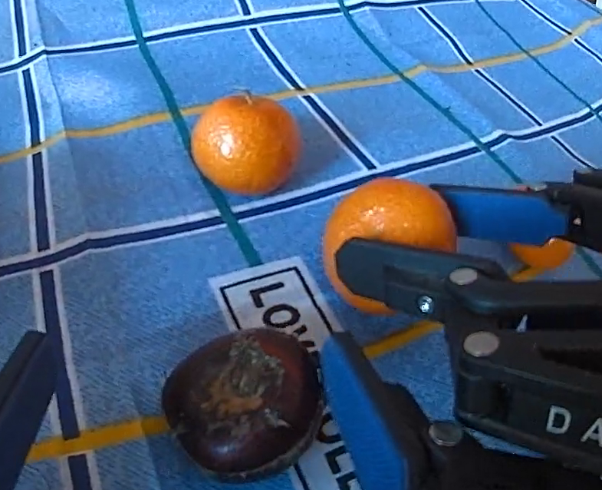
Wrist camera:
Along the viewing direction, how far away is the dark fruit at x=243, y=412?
It's 111 millimeters away.
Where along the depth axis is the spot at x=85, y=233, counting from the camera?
That's 173 millimeters.
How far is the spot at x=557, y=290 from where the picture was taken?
Close to 92 millimeters.
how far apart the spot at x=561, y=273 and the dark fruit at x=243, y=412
The distance is about 163 millimeters.
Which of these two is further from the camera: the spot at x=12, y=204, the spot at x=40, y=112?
The spot at x=40, y=112 is the more distant one.
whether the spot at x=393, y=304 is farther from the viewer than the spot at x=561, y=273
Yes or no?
No.
